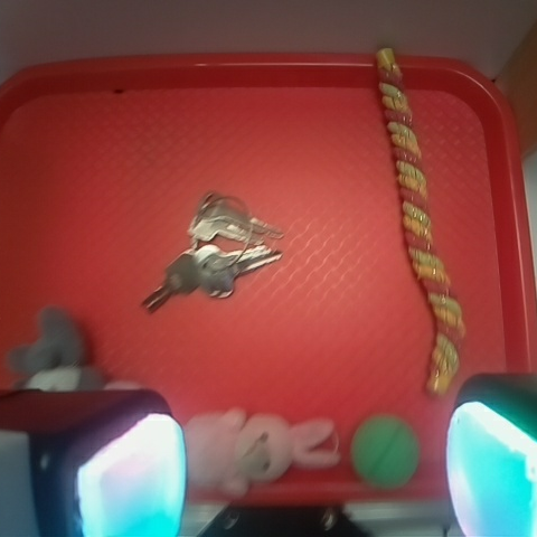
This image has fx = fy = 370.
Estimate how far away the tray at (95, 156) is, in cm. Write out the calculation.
Actual span ~ 31.1 cm
Edge pixels: (252, 56), (252, 502)
Span in pixels = 502 - 56 = 446 px
Depth = focal length * actual span / span in pixels = 370 * 31.1 / 446 = 25.8 cm
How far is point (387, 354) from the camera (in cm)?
25.0
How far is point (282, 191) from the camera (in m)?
0.27
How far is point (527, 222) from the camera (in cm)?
25.5
